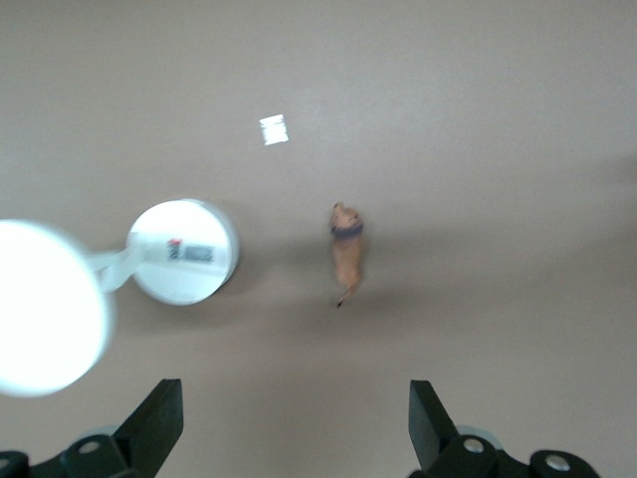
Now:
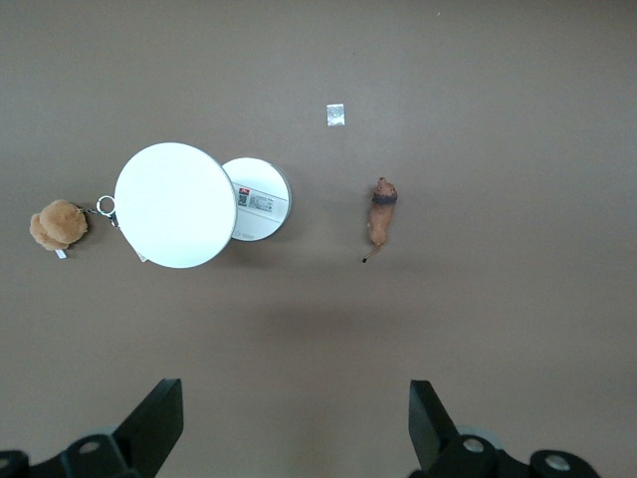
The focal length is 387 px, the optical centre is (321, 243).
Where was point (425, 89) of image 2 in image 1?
[381, 79]
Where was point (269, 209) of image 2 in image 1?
[210, 259]
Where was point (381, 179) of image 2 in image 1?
[337, 206]
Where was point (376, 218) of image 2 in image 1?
[340, 255]
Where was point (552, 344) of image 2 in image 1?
[594, 374]
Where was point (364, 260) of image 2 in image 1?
[339, 303]
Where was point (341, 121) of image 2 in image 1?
[283, 137]
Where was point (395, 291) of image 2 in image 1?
[384, 335]
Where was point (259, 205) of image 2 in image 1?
[197, 256]
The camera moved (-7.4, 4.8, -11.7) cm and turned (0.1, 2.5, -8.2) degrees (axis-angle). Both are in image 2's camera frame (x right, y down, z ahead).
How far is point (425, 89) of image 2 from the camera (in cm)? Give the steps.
Match in image 1: (381, 79)
Lens distortion: small
Corrected for the turn = (381, 79) rotated by (-0.1, -2.5, 8.2) degrees = (386, 90)
Parallax in x = 386 - 425 = -39 px
Pixels from centre = 386 - 321 = 65 px
Depth = (focal length · move right - pixels from centre · move ahead) / parallax = (387 · (-7.4) - 65 · (-11.7)) / (-39) = (-2863.8 - (-760.5)) / (-39) = -2103.3 / (-39) = 53.9 cm
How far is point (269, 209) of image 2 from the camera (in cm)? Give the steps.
Match in image 1: (210, 259)
Lens distortion: small
Corrected for the turn = (210, 259) rotated by (-0.1, -2.5, 8.2) degrees = (190, 242)
Parallax in x = 190 - 269 = -79 px
Pixels from centre = 190 - 321 = -131 px
Depth = (focal length · move right - pixels from centre · move ahead) / parallax = (387 · (-7.4) - (-131) · (-11.7)) / (-79) = (-2863.8 - 1532.7) / (-79) = -4396.5 / (-79) = 55.7 cm
